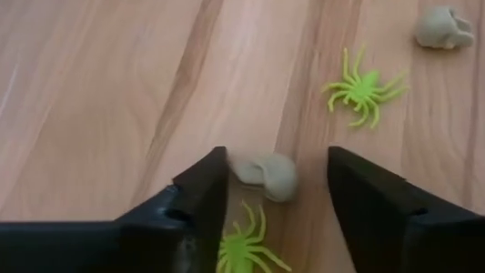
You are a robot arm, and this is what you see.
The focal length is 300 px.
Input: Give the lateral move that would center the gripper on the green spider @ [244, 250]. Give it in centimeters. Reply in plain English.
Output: Best guess: 1.0 cm to the left.
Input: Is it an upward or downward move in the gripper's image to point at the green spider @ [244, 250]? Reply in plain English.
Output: It's down.
